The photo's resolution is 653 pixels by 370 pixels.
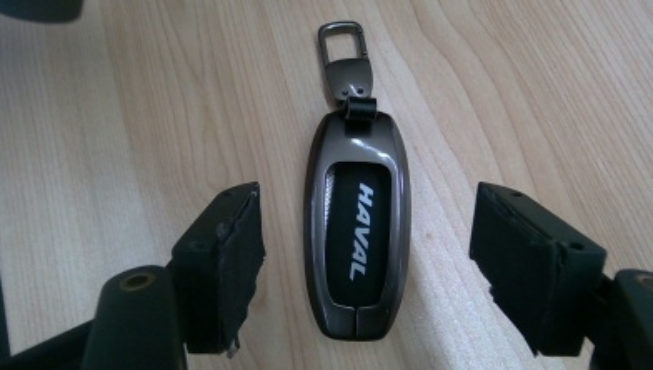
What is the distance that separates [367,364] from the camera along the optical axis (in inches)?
5.50

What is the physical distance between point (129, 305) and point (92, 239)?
4.46 inches

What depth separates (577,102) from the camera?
0.161m

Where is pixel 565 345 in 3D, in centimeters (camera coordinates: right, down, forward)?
(4.4, 2.9, 6.4)

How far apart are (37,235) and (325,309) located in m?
0.127

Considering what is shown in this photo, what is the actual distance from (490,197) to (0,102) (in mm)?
211

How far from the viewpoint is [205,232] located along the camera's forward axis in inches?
2.97

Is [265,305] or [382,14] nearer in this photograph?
[265,305]

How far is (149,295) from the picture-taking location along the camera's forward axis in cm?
6.4

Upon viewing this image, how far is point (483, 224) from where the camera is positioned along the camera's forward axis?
0.086 m

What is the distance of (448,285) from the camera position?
14.5cm

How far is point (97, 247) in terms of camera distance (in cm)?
15.3

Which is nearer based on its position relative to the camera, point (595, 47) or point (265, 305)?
point (265, 305)

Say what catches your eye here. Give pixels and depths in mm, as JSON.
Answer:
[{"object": "key fob", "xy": [355, 232], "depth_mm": 142}]

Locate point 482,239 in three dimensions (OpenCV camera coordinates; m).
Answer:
(0.038, 0.013, 0.086)

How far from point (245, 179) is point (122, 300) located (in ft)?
0.321

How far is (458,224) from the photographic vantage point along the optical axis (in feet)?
0.495
